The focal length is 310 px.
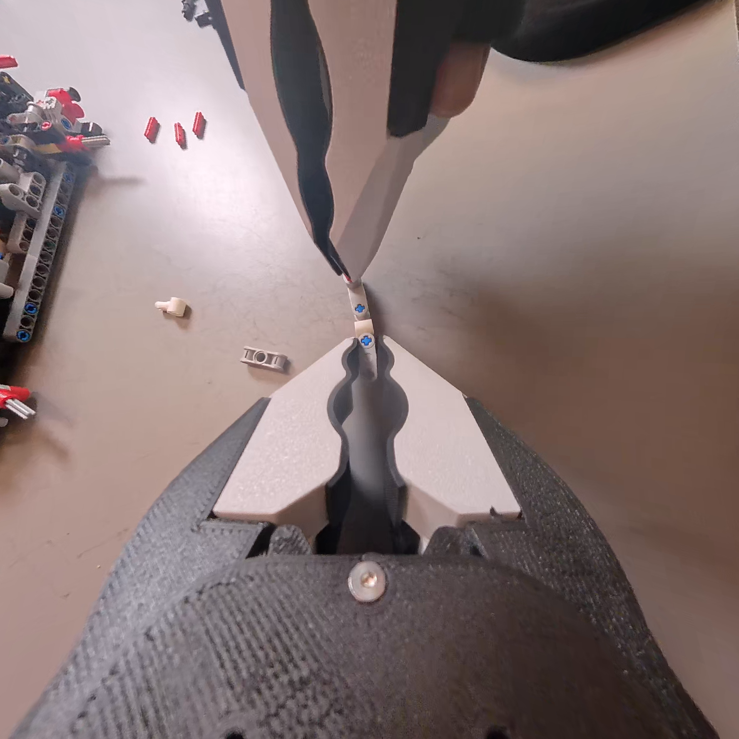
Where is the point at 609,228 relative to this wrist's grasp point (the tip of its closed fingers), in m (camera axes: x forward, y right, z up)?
(0.004, 0.121, 0.057)

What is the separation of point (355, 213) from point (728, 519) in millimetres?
185

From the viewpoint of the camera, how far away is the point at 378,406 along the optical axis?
0.15 m

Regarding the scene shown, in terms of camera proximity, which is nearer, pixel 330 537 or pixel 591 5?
pixel 330 537

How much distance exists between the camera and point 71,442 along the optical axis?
0.16 meters

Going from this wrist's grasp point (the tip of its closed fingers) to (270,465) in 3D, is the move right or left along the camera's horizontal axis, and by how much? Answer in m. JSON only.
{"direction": "left", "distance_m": 0.024}

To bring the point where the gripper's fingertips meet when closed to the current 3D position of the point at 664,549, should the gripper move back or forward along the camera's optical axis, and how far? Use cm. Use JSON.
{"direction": "back", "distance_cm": 3.0}

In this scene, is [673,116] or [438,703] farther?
[673,116]

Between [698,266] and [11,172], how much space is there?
371mm

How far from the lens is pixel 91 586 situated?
0.467ft

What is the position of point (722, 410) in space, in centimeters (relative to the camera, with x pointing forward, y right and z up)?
(13.2, 15.0, -1.8)

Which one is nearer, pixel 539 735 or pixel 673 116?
pixel 539 735

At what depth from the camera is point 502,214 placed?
0.544ft

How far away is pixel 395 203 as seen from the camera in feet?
0.34

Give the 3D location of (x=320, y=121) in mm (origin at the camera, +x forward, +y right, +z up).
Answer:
(100, -16, 80)

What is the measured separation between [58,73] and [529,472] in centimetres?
39.8

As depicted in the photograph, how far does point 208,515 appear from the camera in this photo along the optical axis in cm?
6.4

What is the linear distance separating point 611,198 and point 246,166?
207mm

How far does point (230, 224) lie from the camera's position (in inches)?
7.21

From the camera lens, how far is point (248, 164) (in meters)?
0.19

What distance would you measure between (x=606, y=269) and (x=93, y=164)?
316 mm

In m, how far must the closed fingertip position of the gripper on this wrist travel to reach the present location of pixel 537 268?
0.09

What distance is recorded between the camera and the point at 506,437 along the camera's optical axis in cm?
8.3

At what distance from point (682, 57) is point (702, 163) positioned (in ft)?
0.24

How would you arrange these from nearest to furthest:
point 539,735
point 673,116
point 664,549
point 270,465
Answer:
point 539,735, point 270,465, point 664,549, point 673,116

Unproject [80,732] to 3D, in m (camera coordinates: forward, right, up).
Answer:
(0.037, -0.034, -0.043)

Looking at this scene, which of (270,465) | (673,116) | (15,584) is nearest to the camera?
(270,465)
